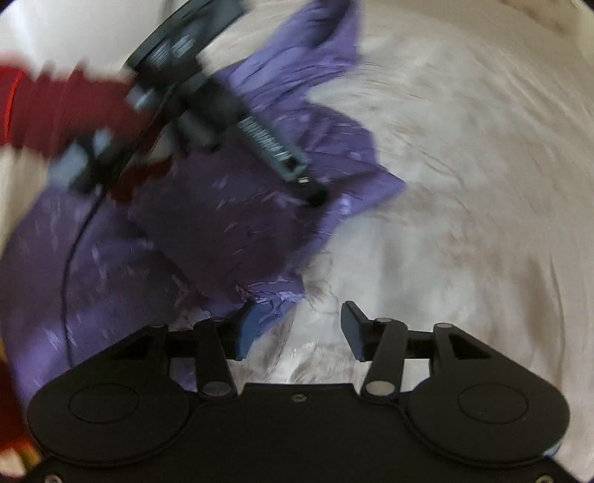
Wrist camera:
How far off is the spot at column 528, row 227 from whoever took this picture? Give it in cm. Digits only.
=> 15.6
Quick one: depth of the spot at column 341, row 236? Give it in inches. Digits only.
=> 8.3
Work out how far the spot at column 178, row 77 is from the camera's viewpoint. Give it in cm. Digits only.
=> 11.7
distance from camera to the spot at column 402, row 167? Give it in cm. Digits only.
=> 23.4
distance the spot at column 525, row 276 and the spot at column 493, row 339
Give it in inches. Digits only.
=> 2.0
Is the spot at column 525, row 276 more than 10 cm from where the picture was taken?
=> Yes
